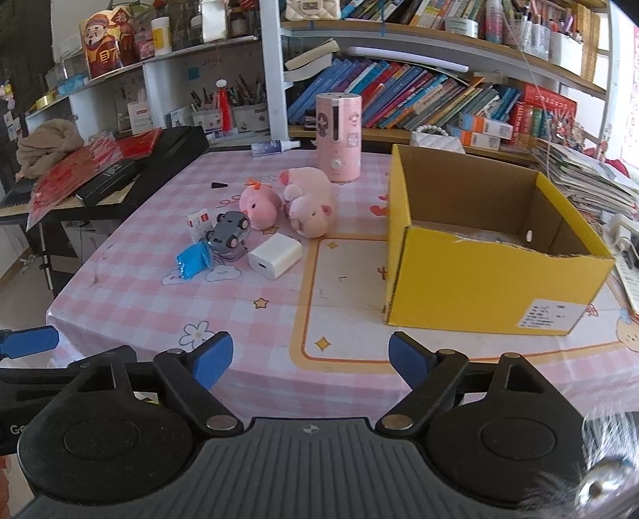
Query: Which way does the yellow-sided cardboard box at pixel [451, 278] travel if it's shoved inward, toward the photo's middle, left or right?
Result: left
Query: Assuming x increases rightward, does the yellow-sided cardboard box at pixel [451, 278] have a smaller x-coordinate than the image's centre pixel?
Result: no
